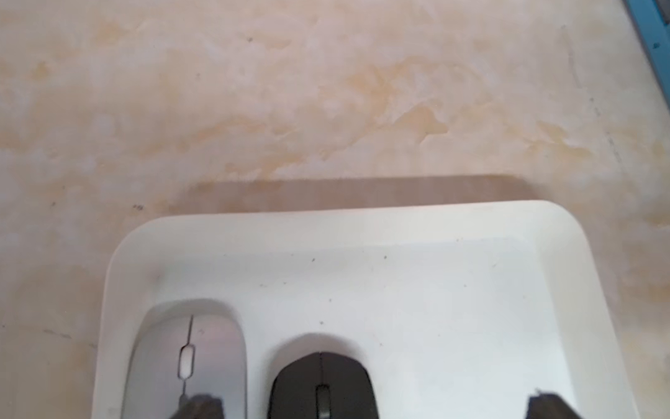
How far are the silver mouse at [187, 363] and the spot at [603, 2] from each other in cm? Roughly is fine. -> approx. 47 cm
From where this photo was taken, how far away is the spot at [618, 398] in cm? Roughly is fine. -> approx. 23 cm
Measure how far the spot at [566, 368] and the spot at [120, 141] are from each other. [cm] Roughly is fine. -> approx. 32 cm
